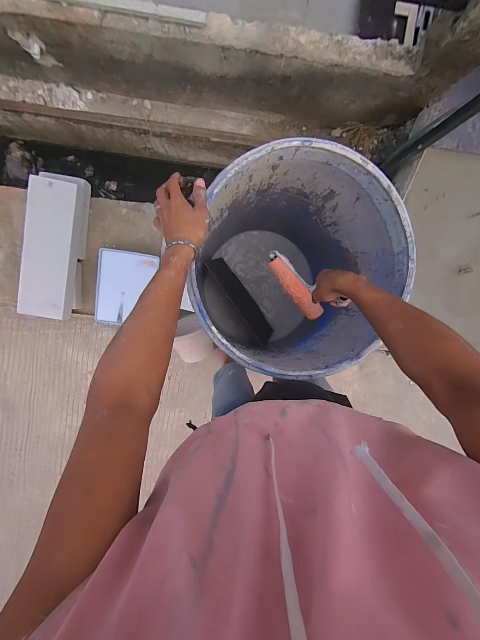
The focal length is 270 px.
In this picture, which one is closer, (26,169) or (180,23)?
(180,23)

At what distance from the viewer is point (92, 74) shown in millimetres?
1225

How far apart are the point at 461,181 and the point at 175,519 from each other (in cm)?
171.1

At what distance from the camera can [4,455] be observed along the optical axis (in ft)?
4.507

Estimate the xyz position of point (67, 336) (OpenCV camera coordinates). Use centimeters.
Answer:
(-84.6, 8.6, 132.1)

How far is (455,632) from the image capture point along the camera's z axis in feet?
0.442

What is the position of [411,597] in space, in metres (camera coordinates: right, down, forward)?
(0.097, 0.157, 0.151)

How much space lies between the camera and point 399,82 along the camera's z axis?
1114 millimetres

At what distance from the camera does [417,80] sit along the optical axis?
1.088 meters

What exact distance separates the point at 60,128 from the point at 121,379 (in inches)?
71.29

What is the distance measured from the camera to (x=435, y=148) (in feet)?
4.078

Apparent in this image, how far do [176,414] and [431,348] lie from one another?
1.259m

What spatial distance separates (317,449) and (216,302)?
93.3cm

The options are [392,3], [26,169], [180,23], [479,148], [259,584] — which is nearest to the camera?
[259,584]

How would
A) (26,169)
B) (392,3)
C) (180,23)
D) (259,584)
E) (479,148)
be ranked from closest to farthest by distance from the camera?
(259,584)
(180,23)
(392,3)
(479,148)
(26,169)

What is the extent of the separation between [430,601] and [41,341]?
1583 mm

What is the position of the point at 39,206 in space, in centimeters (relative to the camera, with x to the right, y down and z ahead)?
(-85.1, -47.8, 115.5)

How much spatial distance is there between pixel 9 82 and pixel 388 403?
2.436 metres

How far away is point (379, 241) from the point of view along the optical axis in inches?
26.03

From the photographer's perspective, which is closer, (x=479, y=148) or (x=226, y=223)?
(x=226, y=223)

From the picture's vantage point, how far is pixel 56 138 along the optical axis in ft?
5.179

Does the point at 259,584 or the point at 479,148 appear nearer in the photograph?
the point at 259,584

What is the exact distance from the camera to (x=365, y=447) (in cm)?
23.2
